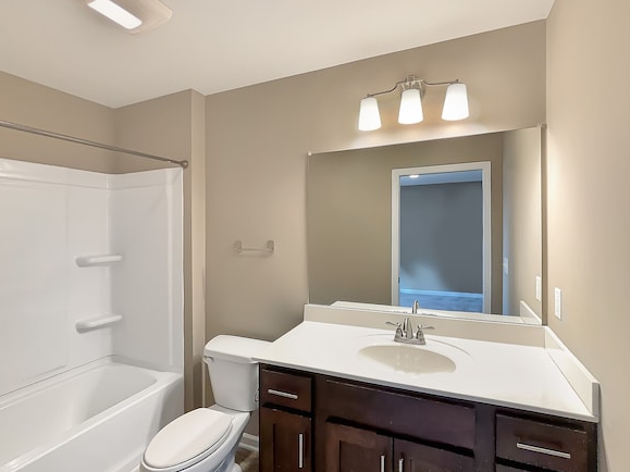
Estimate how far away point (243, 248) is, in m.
2.120
